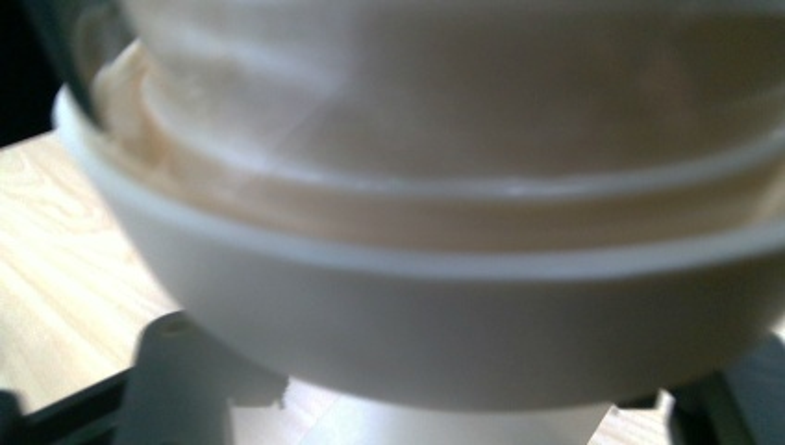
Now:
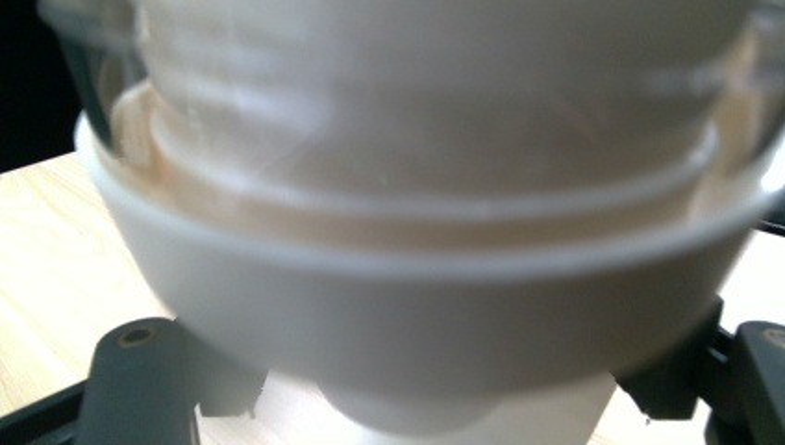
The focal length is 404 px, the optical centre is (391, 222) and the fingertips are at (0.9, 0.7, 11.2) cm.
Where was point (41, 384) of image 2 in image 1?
[65, 361]
